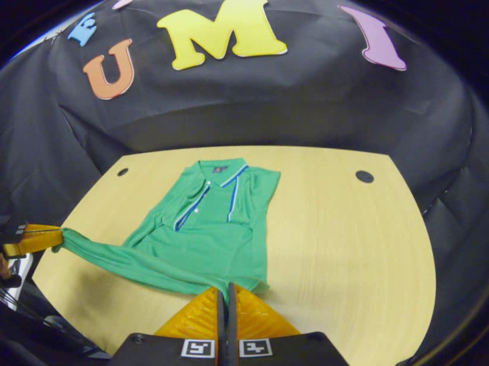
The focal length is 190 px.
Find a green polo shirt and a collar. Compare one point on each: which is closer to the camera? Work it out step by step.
Green polo shirt: pixel (193, 250), depth ≈ 36.4 cm
Collar: pixel (230, 167), depth ≈ 54.1 cm
Compare the depths: 36.4 < 54.1
Answer: green polo shirt
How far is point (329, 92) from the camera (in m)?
0.38
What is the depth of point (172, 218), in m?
0.42
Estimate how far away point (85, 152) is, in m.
0.78
